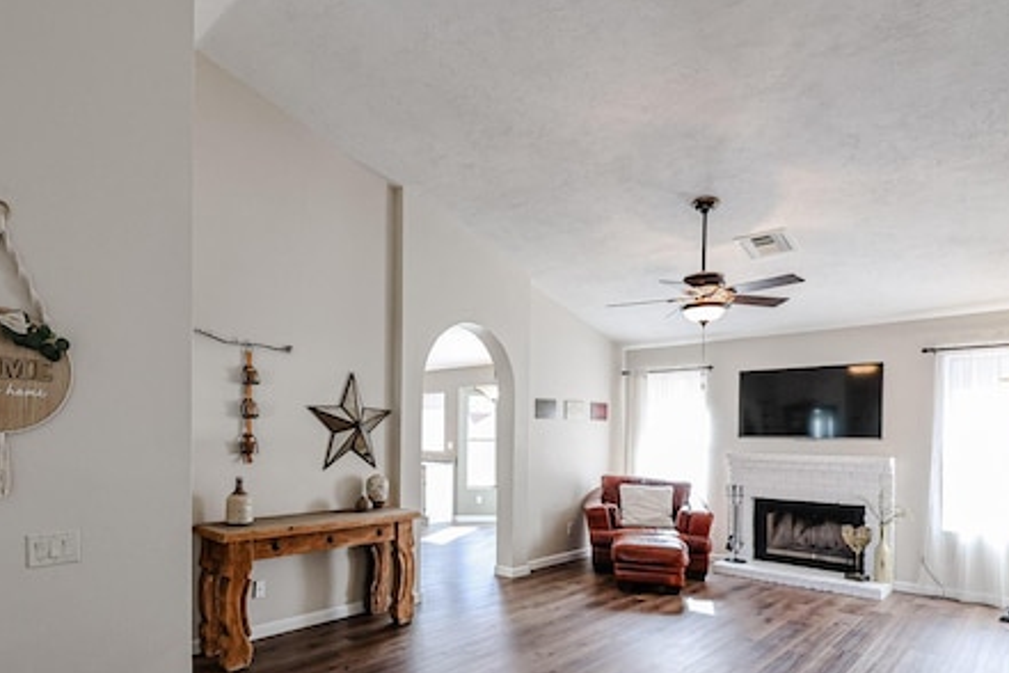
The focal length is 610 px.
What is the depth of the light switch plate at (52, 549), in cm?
229.5
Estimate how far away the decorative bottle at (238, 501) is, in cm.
372.5
